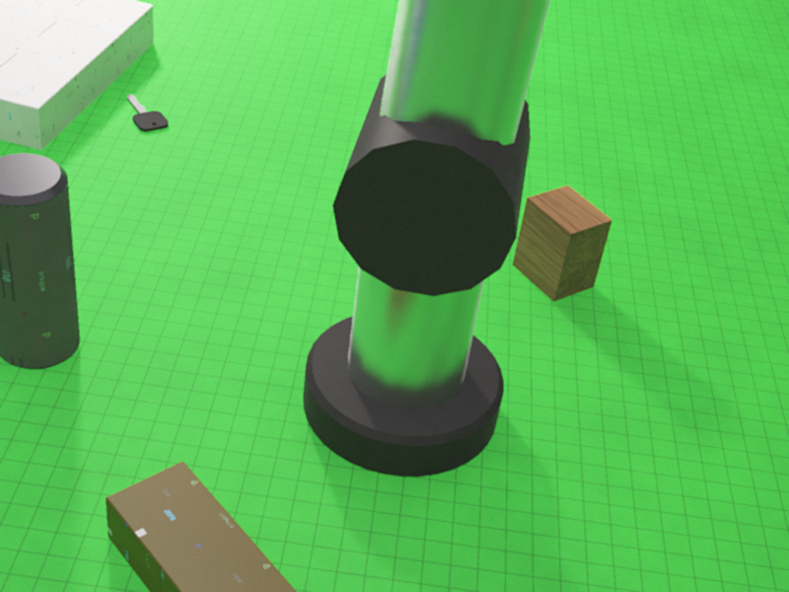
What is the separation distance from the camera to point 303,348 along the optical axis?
2.588 ft

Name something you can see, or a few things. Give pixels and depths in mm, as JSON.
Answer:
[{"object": "block", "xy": [561, 242], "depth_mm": 833}, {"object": "can", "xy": [36, 263], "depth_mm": 690}]

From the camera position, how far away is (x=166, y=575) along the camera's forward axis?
23.32 inches

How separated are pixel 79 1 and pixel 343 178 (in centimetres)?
58.4

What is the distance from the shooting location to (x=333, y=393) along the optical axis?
0.708m

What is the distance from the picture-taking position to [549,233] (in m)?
0.841

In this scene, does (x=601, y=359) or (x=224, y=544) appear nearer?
(x=224, y=544)

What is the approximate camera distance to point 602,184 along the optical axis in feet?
3.268

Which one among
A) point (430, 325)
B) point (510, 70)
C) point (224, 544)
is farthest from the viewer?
point (430, 325)

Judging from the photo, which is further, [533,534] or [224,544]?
[533,534]

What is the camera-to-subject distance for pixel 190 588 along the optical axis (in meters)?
0.586

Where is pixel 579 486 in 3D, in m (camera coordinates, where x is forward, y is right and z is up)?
(0.718, 0.114, -0.118)

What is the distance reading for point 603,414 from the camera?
0.771 metres

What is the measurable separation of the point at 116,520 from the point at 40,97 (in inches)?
17.11

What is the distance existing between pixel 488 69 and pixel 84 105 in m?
0.534

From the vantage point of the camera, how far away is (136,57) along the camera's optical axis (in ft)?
3.521

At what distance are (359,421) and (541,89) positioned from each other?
53.3cm

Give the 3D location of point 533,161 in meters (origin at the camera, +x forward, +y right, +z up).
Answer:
(1.013, 0.121, 0.117)
